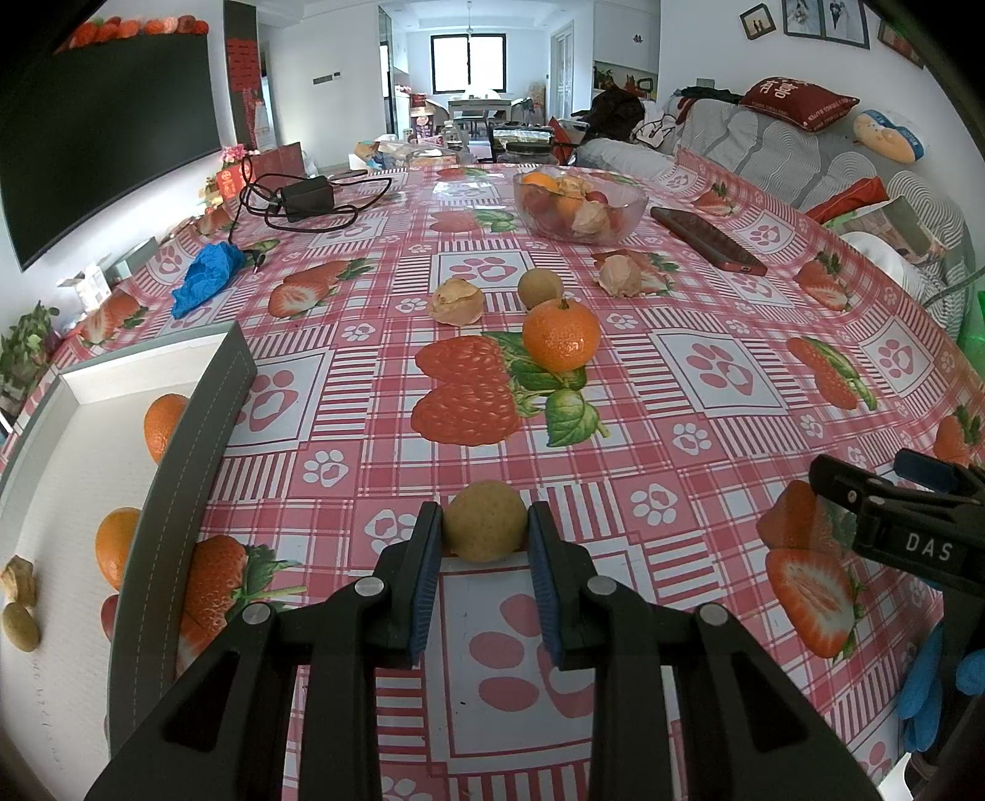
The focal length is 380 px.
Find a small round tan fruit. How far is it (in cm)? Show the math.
Pixel: (487, 516)
Opposite edges: (443, 521), (526, 521)
Size in the image = 526 - 443 = 83 px
Real size ≈ 2.5 cm
Distance from the camera = focal length · real size / size in the image = 380 · 2.5 / 83 = 11.4 cm
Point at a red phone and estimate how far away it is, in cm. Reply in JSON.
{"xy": [709, 243], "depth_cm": 30.7}
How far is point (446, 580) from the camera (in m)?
0.114
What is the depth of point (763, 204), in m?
0.341
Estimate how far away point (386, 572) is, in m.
0.086
